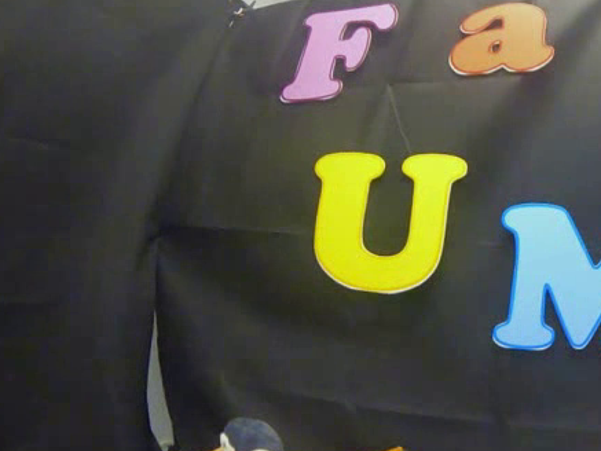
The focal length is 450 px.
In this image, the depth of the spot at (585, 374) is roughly 64.3 cm.
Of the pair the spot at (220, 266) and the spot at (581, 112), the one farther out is the spot at (220, 266).
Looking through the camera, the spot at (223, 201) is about 117.6 cm away.
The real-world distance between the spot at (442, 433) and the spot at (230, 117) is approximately 104.9 cm.
